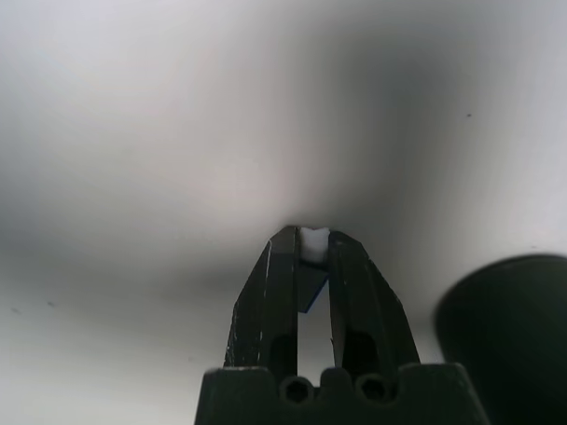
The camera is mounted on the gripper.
- need distance the thin white pen @ column 313, row 239 to the spot at pixel column 181, row 216
[millimetres] Number only.
= 40
- Check which of the thin white pen @ column 313, row 239 and the spot at pixel column 265, row 344 is farther from the camera.
= thin white pen @ column 313, row 239
- Has the spot at pixel column 320, row 268 got more than 200 millimetres of space between it and the camera? (Y/N)
= N.
- Who's farther from the camera here, the spot at pixel column 181, row 216 or the spot at pixel column 377, row 116?
= spot at pixel column 181, row 216
- The spot at pixel column 160, row 418: less than 100 millimetres from camera? (Y/N)
= N.
- Let me know how far beyond the spot at pixel column 101, row 279 the spot at pixel column 106, row 398 sits along the viewing direction. [millimetres] Number only.
= 43
- Kindly provide the distance between the spot at pixel column 106, row 398 and the spot at pixel column 377, row 116. [millimetres] Number only.
= 168
